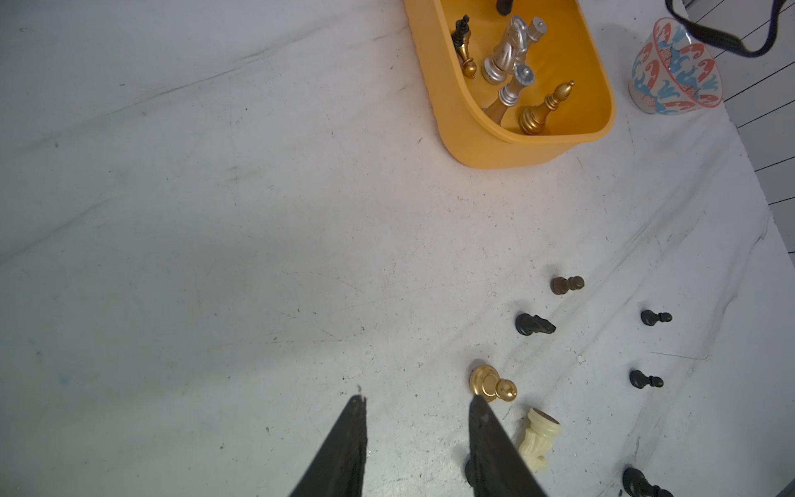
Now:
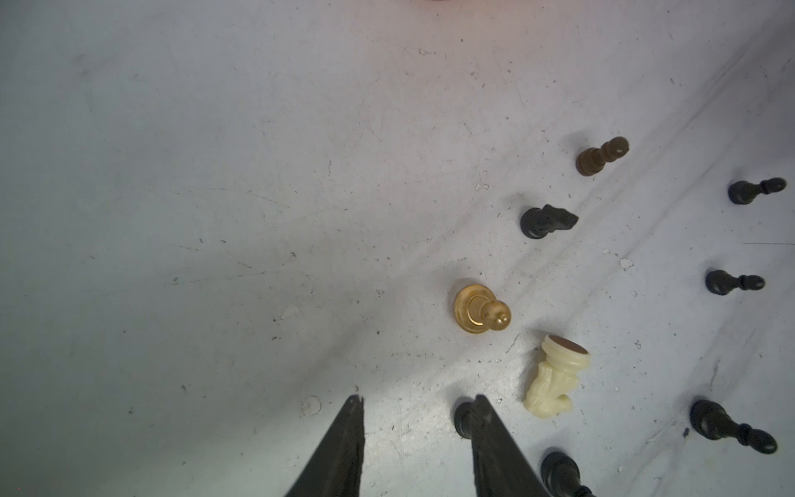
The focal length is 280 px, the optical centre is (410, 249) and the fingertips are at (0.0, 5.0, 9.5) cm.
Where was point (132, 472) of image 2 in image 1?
out of view
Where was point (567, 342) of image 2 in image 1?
[544, 414]
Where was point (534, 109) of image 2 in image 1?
[526, 245]
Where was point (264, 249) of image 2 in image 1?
[342, 322]
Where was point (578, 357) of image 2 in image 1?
[554, 425]
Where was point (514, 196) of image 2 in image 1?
[512, 303]
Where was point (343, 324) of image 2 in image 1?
[392, 386]
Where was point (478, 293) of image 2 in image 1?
[489, 372]
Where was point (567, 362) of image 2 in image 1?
[546, 429]
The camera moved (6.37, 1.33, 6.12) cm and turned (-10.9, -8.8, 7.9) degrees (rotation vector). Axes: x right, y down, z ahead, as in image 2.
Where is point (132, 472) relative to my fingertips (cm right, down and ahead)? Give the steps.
Same point in image 1: out of view, so can't triangulate
Depth by eye ≈ 12.9 cm
Right of the camera ≈ -12.9 cm
Down from the camera ≈ 9.6 cm
From the fingertips = (right, down, depth) − fingertips = (-12.9, 9.6, 12.9) − (0.0, 5.0, 9.5) = (-12.9, 4.6, 3.4) cm
Between the fingers? no
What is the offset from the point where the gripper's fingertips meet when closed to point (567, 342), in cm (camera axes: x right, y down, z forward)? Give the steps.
Same point in image 1: (544, 414)
Lens distortion: small, but non-square pixels can throw off triangulation
Depth by eye ≈ 15.5 cm
Right of the camera ≈ 8.6 cm
Down from the camera ≈ 4.8 cm
From the fingertips = (right, down, depth) − fingertips = (8.6, 4.8, 15.5) − (0.0, 5.0, 9.5) = (8.6, -0.2, 6.0) cm
Between the fingers? no
